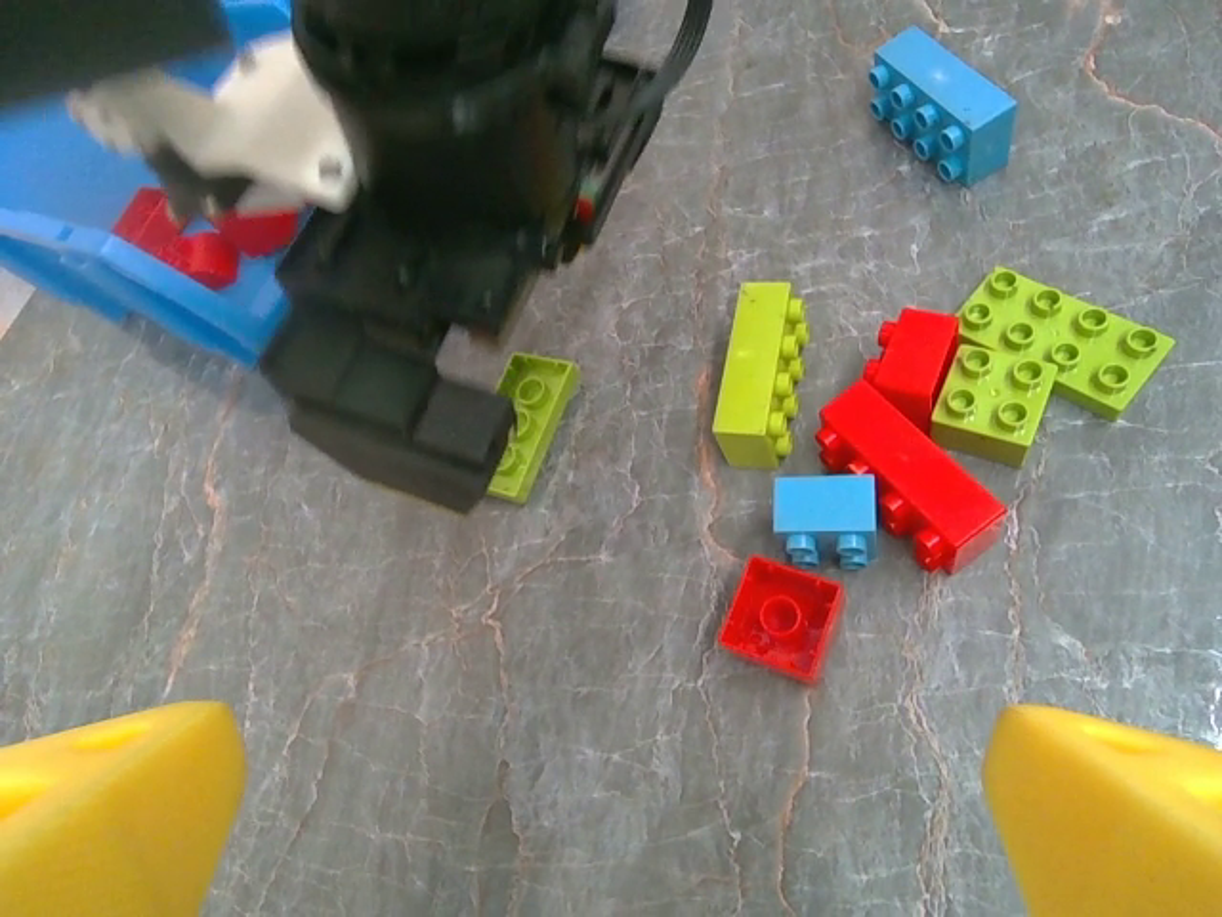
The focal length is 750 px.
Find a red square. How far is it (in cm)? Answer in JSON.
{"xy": [783, 616], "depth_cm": 24.6}
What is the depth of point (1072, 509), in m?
0.245
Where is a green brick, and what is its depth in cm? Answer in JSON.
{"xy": [1104, 354], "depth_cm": 25.2}
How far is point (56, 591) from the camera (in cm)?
39.8
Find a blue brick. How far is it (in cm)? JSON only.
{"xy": [936, 104], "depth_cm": 29.1}
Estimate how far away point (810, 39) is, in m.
0.371
